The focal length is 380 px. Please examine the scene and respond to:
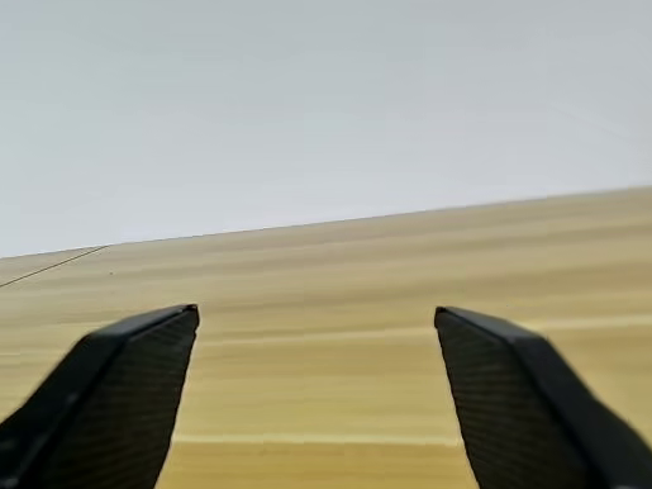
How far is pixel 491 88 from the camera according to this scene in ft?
1.683

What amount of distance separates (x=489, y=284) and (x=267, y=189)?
1.119ft

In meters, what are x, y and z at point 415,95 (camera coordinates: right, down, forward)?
(0.116, -0.192, 0.520)

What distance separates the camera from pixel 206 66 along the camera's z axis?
1.729 ft

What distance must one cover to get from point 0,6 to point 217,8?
306 millimetres

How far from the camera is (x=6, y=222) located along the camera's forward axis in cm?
61.9

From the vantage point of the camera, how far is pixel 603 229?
1.479 ft

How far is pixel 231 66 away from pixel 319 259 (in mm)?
285

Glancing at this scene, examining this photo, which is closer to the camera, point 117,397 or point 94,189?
point 117,397

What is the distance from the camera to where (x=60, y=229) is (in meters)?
0.617

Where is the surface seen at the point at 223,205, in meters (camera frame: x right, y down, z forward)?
(-0.157, -0.058, 0.585)

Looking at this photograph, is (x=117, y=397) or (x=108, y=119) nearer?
(x=117, y=397)

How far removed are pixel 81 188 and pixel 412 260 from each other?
0.514 m

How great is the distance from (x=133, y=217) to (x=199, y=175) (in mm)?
134

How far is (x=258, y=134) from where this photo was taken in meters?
0.548

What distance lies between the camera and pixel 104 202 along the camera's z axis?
59.6 cm

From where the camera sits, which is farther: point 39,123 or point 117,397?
point 39,123

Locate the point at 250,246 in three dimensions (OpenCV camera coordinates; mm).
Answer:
(-110, 3, 549)

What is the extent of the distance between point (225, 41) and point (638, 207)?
1.855 feet

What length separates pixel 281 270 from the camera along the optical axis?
457 mm

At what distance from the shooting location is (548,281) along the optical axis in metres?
0.345
